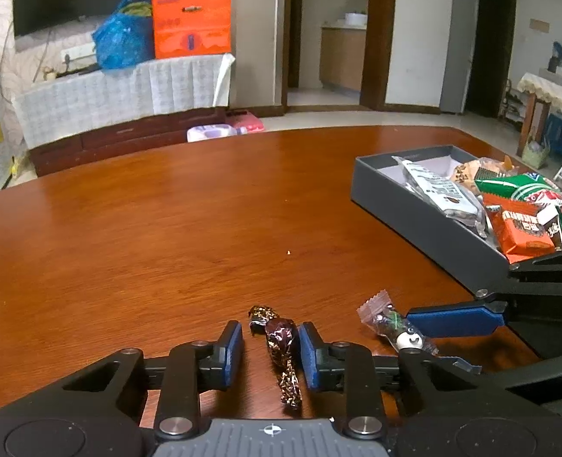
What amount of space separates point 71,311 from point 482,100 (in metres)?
4.983

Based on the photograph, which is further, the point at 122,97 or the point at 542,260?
the point at 122,97

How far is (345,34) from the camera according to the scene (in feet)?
9.447

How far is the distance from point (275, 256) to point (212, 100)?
1.639 m

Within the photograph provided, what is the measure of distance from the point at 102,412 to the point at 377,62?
3002 mm

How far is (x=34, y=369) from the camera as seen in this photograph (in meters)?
0.131

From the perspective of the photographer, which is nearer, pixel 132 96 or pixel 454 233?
pixel 454 233

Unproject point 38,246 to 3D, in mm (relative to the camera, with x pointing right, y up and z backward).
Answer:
(-214, -12, -223)

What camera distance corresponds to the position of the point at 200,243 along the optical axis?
0.772 ft

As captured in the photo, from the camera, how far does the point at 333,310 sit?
0.620 ft

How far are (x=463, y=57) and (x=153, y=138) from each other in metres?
3.262

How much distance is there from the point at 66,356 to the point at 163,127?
169.1cm

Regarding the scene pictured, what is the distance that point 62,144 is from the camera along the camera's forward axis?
55.43 inches

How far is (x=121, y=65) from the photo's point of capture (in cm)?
131.5

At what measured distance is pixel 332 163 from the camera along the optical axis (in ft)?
1.211

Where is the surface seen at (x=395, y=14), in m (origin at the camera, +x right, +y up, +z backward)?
(1.010, 1.883, -2.200)

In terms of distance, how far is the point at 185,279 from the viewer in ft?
0.668

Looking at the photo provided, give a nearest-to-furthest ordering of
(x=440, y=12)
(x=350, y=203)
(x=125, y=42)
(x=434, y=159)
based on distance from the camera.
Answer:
(x=350, y=203) → (x=434, y=159) → (x=125, y=42) → (x=440, y=12)

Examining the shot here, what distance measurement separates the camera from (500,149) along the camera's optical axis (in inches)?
87.69

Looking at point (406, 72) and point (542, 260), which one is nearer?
point (542, 260)

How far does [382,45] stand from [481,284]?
281.9 centimetres

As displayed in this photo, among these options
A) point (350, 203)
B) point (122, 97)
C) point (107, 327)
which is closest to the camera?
point (107, 327)

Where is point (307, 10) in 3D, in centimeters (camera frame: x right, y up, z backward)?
(32.3, 249.5, -301.6)
